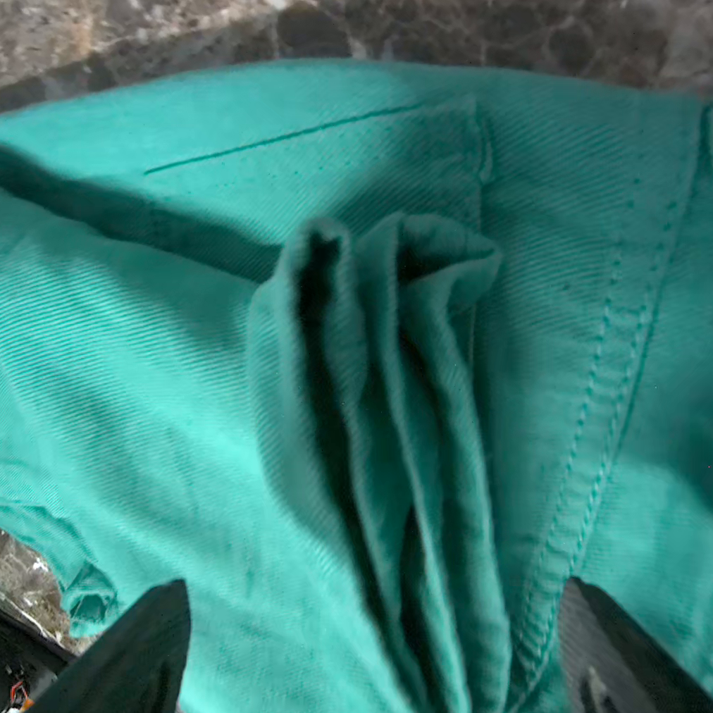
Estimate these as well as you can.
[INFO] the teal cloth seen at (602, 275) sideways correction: 2.1 inches to the right
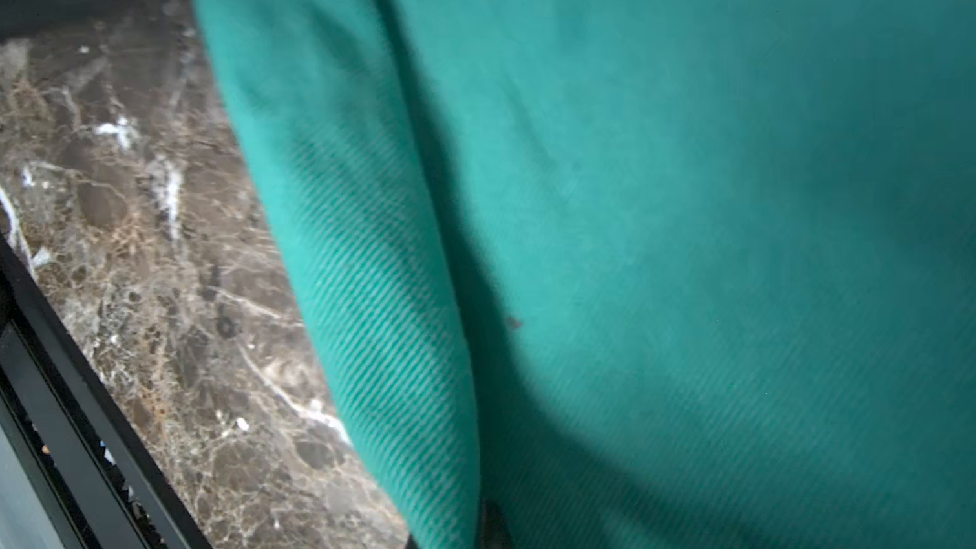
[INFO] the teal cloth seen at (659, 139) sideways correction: 1.7 inches to the right
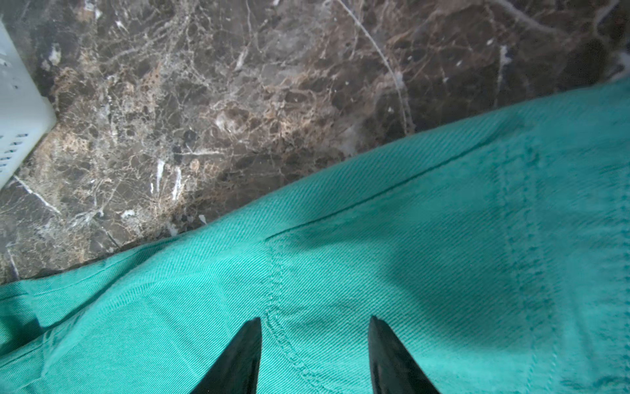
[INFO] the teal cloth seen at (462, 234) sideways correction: 2.9 inches to the right
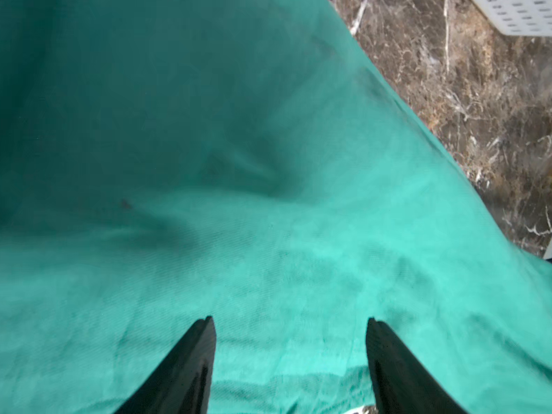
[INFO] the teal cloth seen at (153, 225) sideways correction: 2.7 inches to the left
